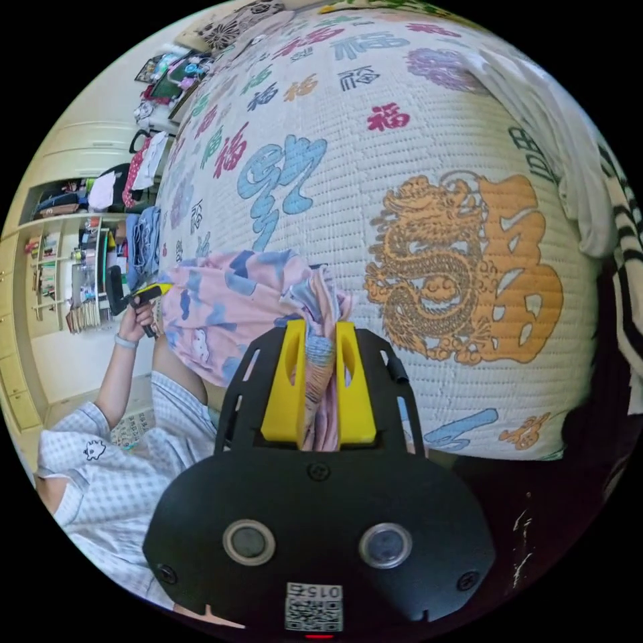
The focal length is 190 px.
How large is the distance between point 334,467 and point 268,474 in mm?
19

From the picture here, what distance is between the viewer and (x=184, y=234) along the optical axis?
391mm

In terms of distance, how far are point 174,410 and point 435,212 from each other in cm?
67.6

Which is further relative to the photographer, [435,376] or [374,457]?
[435,376]

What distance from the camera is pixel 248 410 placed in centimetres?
6.7

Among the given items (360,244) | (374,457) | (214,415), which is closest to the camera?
(374,457)

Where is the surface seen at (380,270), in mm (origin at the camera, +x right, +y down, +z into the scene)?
(62, -55, 171)

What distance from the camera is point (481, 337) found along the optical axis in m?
0.129

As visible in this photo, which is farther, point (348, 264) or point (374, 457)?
point (348, 264)

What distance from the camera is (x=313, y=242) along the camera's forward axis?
20.3cm

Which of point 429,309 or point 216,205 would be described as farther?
point 216,205

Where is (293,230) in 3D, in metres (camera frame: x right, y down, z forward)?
(-0.029, -0.121, 0.213)

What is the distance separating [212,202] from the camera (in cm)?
30.1

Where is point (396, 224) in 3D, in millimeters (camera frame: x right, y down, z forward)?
(75, -97, 152)

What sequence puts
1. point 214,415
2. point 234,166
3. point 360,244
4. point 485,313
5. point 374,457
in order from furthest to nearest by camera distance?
point 214,415 > point 234,166 > point 360,244 > point 485,313 > point 374,457

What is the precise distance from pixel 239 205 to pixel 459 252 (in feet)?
1.035

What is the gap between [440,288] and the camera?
144 millimetres

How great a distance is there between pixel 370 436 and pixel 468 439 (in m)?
0.189

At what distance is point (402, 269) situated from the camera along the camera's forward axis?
0.523 feet

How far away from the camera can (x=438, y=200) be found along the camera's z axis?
0.413 feet

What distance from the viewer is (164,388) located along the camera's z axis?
43.9 cm

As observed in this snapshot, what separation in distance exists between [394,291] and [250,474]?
17.5 centimetres

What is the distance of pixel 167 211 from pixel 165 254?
6.59 inches
